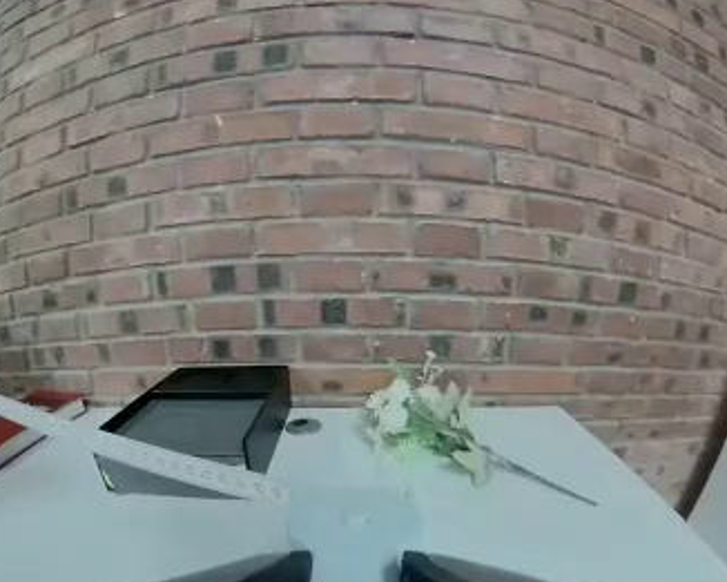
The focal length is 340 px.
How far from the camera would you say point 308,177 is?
0.527 meters

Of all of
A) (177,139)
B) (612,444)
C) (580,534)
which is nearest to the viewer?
(580,534)

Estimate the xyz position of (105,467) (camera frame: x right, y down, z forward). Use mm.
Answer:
(-306, 184, 298)

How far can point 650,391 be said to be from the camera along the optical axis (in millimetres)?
567

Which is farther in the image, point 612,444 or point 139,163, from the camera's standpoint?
point 612,444

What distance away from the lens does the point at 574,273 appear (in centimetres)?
54.4

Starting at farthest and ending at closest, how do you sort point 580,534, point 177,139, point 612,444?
point 612,444, point 177,139, point 580,534

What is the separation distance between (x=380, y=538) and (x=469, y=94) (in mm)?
600

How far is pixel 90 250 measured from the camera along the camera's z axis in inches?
20.75

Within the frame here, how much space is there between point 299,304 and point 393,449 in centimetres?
27.4

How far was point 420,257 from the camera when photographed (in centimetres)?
54.0

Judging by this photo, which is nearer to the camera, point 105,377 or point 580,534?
point 580,534

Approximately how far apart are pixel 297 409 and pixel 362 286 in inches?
9.38

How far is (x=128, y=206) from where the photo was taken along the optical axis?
0.523m

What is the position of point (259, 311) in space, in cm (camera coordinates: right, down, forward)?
(-16.9, 2.8, 54.4)

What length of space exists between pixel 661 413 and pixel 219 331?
930 mm

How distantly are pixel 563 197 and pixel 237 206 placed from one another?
20.46 inches

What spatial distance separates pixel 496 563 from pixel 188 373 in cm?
52.4

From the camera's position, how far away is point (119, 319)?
1.767 feet

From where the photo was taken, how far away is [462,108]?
1.700 ft

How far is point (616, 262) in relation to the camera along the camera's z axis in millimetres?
542

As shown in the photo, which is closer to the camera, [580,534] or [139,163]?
[580,534]

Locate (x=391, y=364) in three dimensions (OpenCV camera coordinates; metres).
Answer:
(0.047, 0.122, 0.556)
